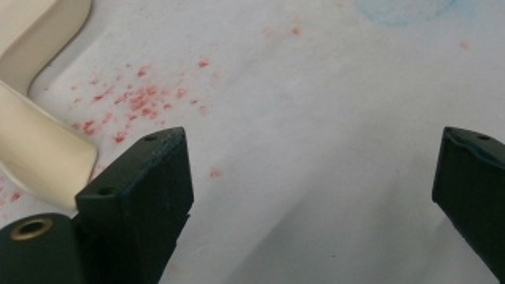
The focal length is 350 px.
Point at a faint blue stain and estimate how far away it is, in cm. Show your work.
Pixel: (397, 2)
Edges: (356, 3), (454, 3)
Size in the image = 454 - 356 = 98 px
Real size ~ 4.2 cm
Depth = focal length * real size / size in the image = 350 * 4.2 / 98 = 15.0 cm
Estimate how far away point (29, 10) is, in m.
0.209
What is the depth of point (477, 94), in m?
0.126
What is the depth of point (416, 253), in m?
0.109
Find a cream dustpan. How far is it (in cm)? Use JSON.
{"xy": [62, 156], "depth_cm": 14.9}
